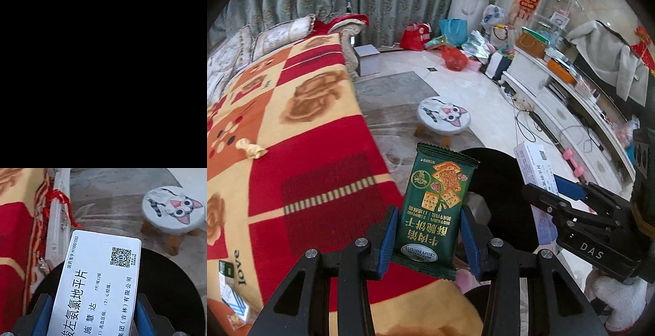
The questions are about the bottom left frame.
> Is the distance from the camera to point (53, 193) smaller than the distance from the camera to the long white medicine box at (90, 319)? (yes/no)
no
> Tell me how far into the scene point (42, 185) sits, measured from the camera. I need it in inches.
17.6in
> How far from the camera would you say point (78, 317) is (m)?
0.103m
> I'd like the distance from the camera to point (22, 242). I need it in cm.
29.6cm
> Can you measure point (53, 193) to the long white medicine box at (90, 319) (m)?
0.619m
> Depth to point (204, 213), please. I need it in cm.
68.7cm
